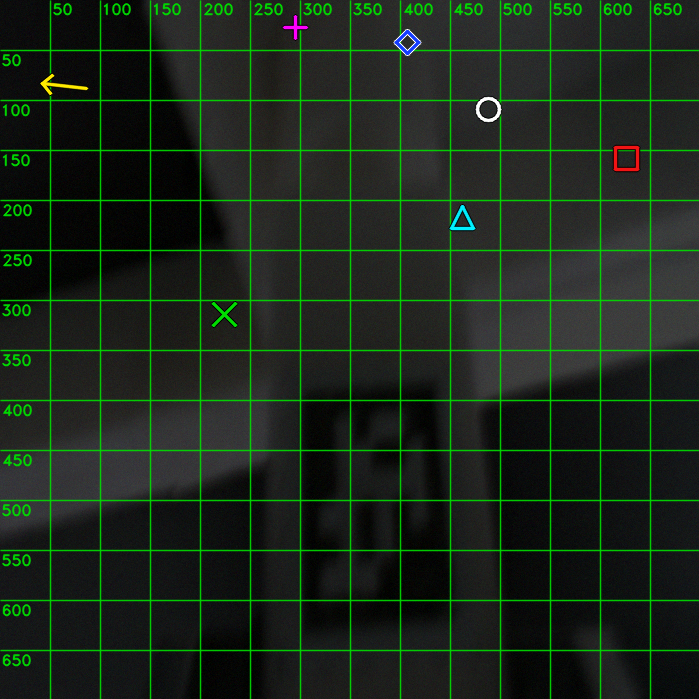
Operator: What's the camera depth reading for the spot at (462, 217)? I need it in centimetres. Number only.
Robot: 13.4
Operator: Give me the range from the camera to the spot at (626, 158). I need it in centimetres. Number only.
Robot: 12.9
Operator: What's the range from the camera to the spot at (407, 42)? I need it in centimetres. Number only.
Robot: 11.2
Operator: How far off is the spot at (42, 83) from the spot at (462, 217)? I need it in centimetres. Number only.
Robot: 9.7
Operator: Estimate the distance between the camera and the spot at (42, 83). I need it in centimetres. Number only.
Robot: 13.2
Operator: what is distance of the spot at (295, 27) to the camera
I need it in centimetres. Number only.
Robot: 11.7
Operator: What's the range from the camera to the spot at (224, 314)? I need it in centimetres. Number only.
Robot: 15.0
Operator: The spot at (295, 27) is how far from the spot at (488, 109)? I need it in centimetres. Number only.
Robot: 4.9
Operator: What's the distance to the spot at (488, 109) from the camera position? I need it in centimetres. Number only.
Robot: 13.9
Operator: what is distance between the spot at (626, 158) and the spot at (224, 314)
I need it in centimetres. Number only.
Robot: 9.6
